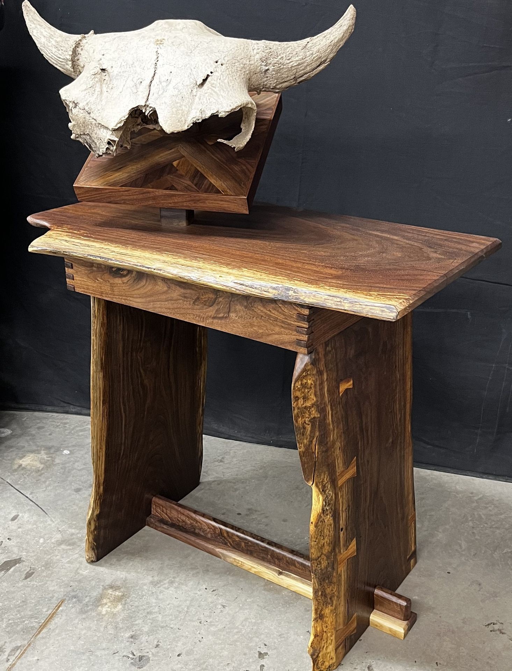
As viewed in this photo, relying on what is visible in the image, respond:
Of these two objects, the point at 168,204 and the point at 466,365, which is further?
the point at 466,365

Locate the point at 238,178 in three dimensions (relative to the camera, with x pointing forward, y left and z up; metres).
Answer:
(1.61, 0.04, 0.36)

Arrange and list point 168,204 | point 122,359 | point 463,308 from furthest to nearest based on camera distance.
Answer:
point 463,308 > point 122,359 > point 168,204

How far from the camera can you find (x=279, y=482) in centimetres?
251

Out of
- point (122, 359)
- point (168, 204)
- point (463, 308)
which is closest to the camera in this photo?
point (168, 204)

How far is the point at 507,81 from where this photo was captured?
2072mm

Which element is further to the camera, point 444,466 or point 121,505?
point 444,466

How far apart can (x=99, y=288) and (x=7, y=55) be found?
1.31m

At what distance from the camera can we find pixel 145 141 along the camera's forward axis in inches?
66.1

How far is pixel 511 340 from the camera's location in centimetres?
234

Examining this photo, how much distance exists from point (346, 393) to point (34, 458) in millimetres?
1504

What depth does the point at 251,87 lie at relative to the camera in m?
1.56

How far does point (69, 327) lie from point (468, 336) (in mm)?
1561

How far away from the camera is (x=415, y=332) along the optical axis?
2.43 meters

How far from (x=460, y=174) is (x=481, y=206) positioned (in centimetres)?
12

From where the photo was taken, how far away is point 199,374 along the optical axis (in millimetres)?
2309

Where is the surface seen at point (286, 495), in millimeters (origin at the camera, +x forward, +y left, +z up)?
(2436, -105, -561)

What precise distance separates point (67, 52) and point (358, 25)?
969mm

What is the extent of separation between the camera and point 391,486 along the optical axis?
1865mm

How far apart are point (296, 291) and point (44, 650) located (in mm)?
1161

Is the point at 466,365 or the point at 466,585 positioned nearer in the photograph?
the point at 466,585

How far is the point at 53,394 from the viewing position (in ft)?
9.71

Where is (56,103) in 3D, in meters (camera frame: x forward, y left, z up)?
(2.52, 0.72, 0.84)
